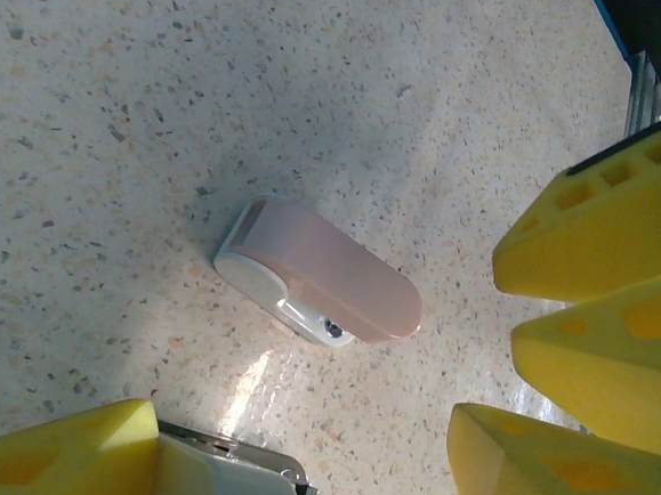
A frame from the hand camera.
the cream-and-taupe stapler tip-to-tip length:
6cm.
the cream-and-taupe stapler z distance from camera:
13cm.
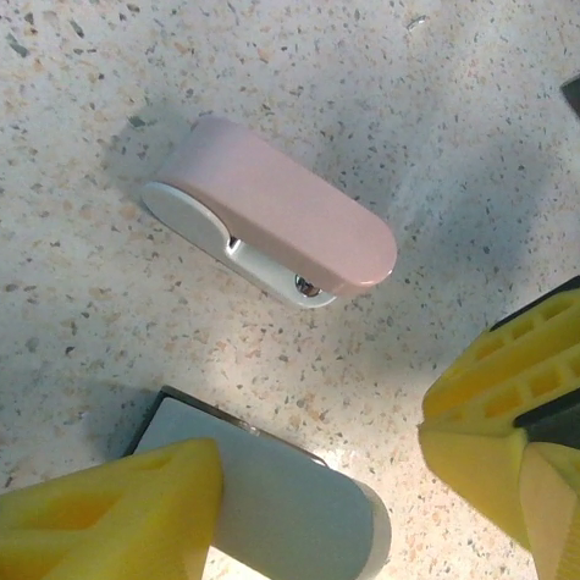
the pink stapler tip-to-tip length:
6cm.
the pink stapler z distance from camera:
12cm.
